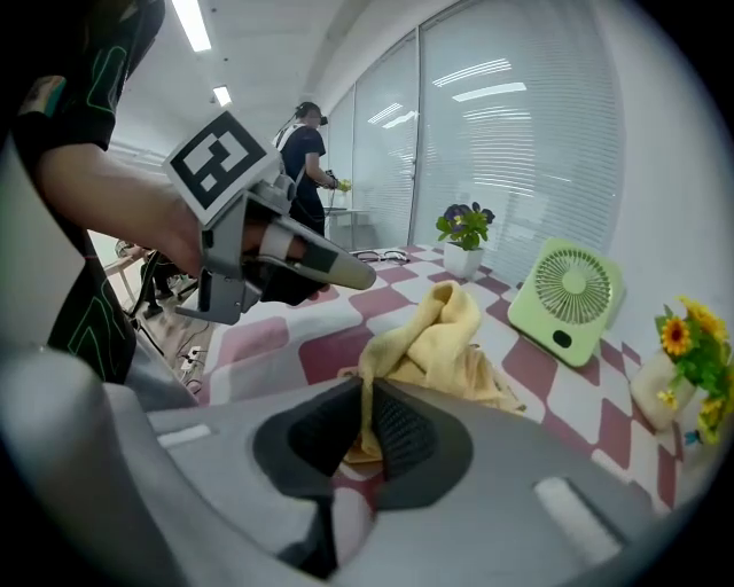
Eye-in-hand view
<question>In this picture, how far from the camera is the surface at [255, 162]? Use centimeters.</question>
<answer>Roughly 7.4 cm</answer>
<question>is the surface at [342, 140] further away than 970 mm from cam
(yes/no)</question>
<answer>Yes</answer>
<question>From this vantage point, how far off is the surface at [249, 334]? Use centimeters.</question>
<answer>Roughly 17.4 cm</answer>
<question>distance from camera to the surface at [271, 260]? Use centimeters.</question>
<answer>Roughly 11.6 cm</answer>
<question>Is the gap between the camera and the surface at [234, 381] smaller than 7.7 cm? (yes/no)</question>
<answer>No</answer>
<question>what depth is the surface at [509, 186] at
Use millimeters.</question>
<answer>Roughly 535 mm</answer>
